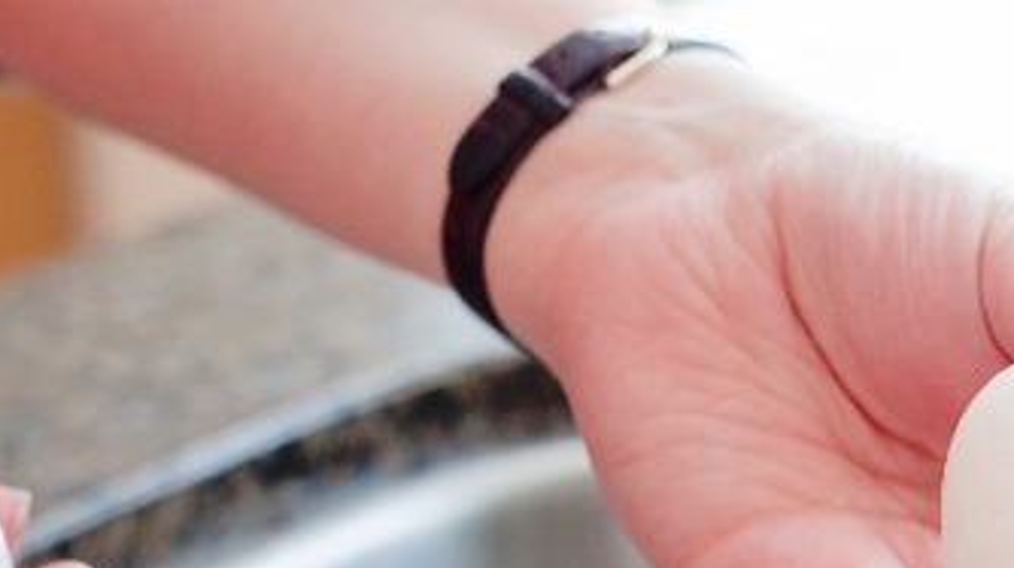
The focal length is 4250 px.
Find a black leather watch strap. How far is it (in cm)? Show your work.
Position in the image: (523, 132)
Edges: (441, 259), (614, 28)
Size in pixels = √((614 − 441)² + (259 − 28)²) = 289 px
Physical size ≈ 4.5 cm
Distance = focal length × physical size ÷ size in pixels = 4250 × 4.5 ÷ 289 = 66.2 cm
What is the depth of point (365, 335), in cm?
76.0
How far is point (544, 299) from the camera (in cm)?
64.3
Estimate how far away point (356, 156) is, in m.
0.672
